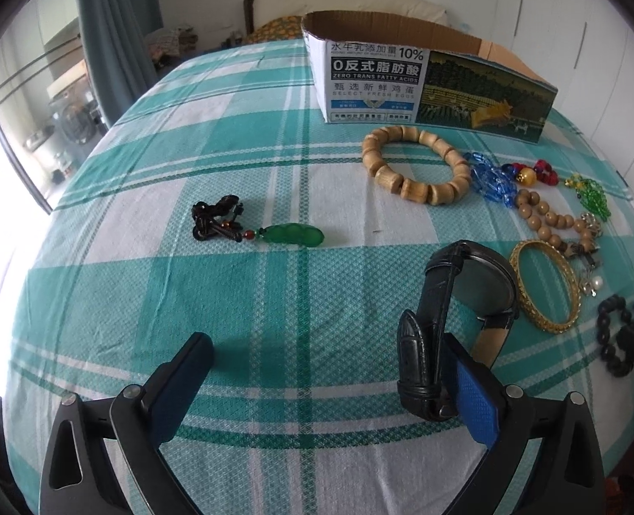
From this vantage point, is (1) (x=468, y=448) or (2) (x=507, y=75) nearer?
(1) (x=468, y=448)

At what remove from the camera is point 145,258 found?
5.48 inches

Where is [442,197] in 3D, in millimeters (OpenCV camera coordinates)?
(78, -38, 148)

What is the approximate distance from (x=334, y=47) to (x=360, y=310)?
0.617 ft

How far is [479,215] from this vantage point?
152mm

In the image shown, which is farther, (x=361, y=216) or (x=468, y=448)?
(x=361, y=216)

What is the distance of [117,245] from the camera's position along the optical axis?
0.478 feet

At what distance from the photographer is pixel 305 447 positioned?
86 mm

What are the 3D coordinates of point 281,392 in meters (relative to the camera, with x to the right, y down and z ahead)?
(-0.015, 0.057, 0.100)

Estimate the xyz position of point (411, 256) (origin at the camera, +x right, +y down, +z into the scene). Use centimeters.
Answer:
(5.1, -0.1, 13.5)

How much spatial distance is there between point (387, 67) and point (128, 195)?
0.239 m

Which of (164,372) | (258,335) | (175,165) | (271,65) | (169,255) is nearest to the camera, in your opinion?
(164,372)

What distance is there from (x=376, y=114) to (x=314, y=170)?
3.68 inches

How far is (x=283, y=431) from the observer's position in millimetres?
90

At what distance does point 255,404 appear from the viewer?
9.6 centimetres

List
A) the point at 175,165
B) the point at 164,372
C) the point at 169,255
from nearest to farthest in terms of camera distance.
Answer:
the point at 164,372, the point at 169,255, the point at 175,165

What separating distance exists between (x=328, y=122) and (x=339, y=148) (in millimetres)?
43

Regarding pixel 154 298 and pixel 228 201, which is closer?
pixel 154 298

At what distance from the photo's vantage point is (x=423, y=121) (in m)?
0.213

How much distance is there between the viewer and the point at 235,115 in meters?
0.233

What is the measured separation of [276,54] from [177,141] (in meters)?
0.329

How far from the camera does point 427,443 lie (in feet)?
0.274

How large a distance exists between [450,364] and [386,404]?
32mm
